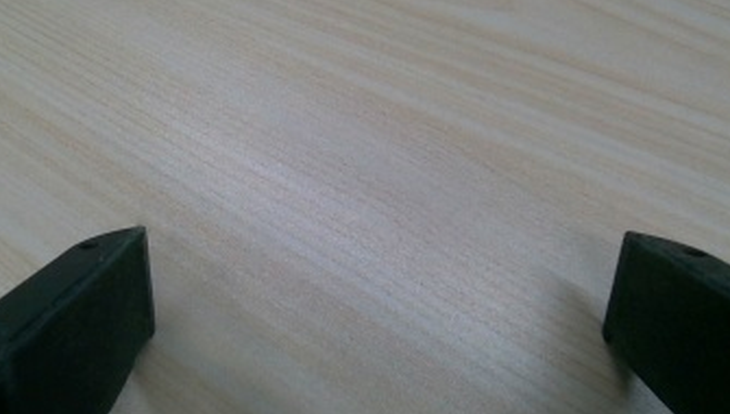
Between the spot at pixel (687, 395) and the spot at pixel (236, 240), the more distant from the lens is the spot at pixel (236, 240).
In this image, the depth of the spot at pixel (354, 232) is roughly 110 mm.
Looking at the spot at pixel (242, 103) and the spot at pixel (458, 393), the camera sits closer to the spot at pixel (458, 393).
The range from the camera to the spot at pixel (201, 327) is 98 mm.
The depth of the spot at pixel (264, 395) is 93 mm.
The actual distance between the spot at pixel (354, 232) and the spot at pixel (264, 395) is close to 40 mm.
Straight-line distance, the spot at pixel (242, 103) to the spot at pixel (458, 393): 87 mm.
